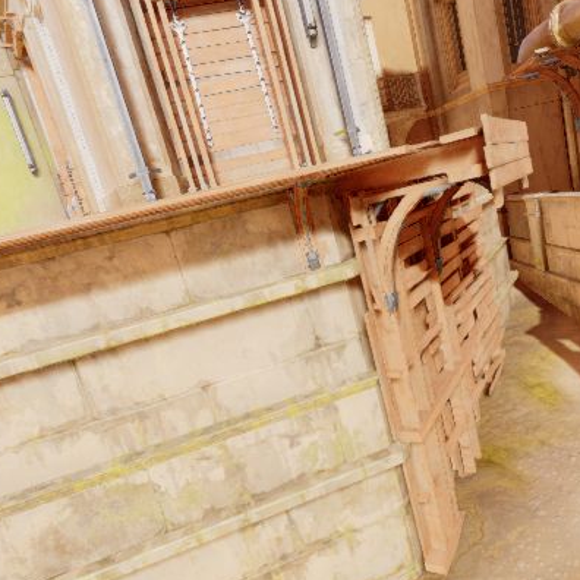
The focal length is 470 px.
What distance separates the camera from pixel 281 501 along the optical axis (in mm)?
4884

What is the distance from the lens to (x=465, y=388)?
669 cm

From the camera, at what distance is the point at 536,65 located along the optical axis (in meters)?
8.62

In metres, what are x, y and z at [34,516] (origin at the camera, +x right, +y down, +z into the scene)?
(-2.34, 2.13, 4.68)

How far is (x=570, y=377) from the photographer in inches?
316

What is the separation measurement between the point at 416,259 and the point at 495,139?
2.42 meters

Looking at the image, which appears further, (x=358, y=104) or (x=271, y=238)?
(x=358, y=104)

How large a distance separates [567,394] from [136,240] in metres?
7.41

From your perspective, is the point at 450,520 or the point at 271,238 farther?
the point at 450,520

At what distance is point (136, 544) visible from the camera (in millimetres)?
4870

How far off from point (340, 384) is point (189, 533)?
2.11 metres

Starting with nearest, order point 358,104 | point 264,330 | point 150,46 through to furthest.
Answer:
point 264,330, point 150,46, point 358,104

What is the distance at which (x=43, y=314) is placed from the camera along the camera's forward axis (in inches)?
180

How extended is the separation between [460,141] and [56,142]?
9101mm

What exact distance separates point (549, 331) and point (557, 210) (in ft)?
8.78

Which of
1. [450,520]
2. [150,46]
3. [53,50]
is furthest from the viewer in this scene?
[53,50]

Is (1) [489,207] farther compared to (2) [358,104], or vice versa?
(1) [489,207]

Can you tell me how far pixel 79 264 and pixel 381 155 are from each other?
2.88 meters

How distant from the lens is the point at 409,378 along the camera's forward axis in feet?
16.5

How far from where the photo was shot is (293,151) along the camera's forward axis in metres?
6.67

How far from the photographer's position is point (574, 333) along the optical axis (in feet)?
30.5

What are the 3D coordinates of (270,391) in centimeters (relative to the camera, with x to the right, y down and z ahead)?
(-18, 108, 498)

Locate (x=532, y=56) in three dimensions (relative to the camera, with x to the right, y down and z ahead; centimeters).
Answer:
(423, -405, 775)
